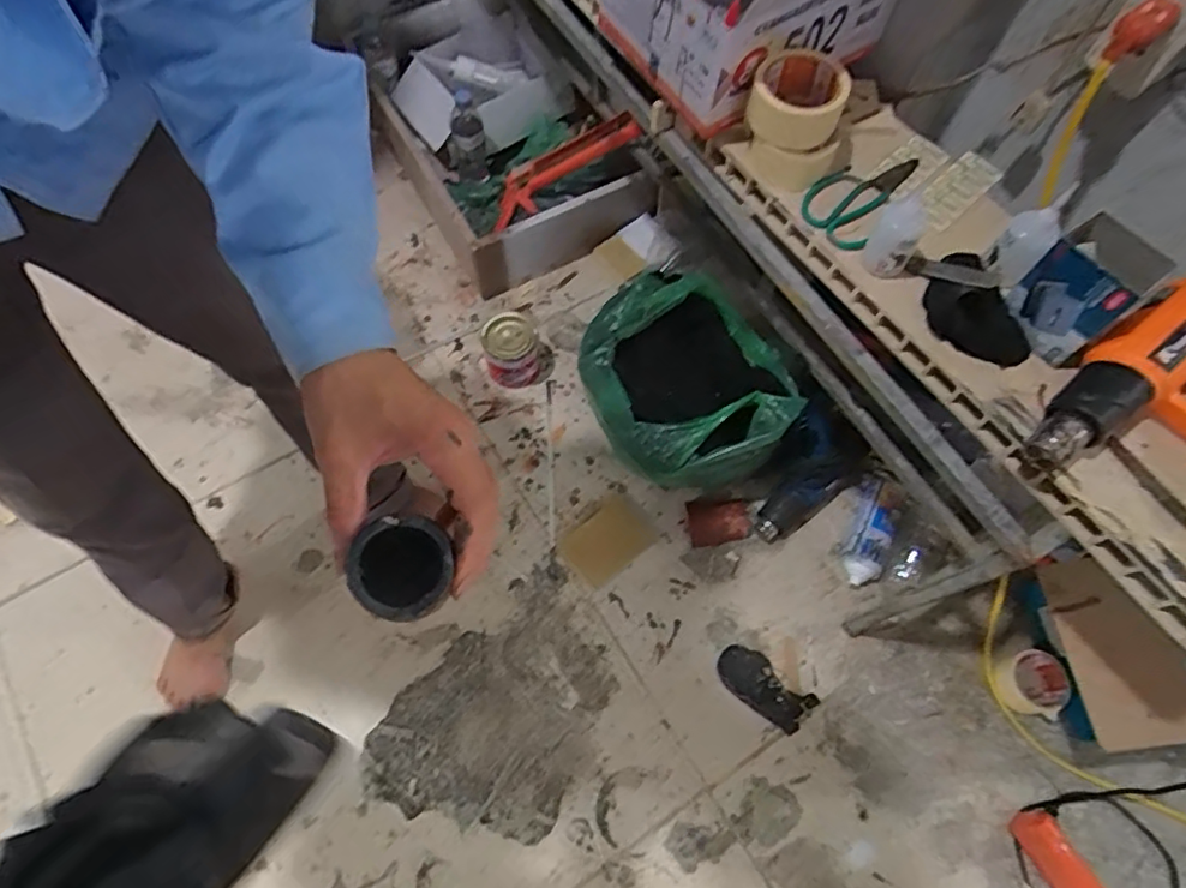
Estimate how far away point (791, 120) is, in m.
0.717
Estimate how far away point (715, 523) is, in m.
1.146
